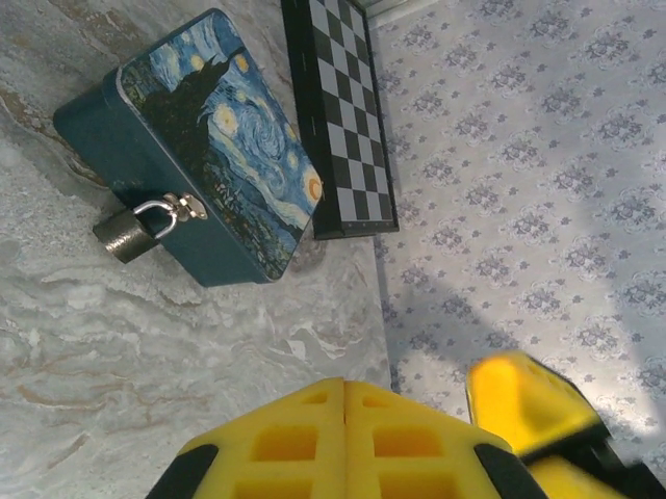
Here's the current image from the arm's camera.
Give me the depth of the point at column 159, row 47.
25 cm.

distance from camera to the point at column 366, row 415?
7 cm.

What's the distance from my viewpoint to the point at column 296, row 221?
34 cm.

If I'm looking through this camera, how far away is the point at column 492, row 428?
18 cm.

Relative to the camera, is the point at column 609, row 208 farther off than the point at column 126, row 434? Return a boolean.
True

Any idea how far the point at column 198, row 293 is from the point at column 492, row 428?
25 cm.

